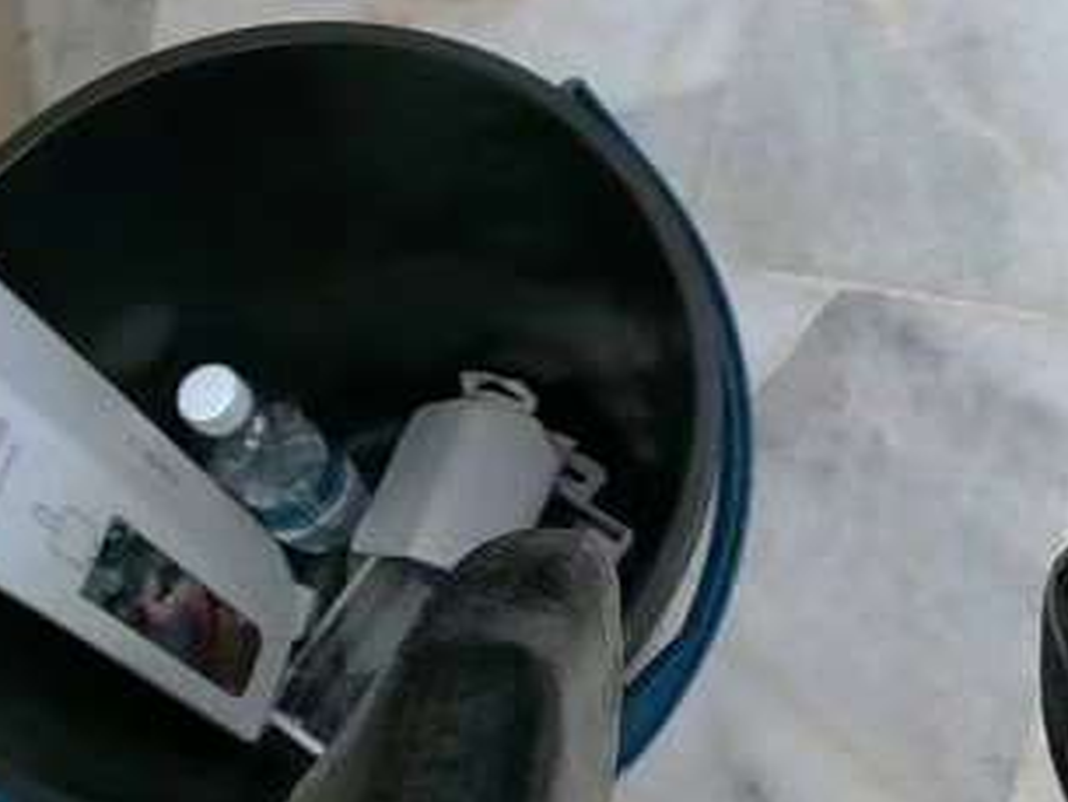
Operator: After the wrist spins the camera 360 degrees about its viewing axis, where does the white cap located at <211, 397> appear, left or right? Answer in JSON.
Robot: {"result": "left"}
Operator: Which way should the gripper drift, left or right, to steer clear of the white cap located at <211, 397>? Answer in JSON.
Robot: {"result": "right"}
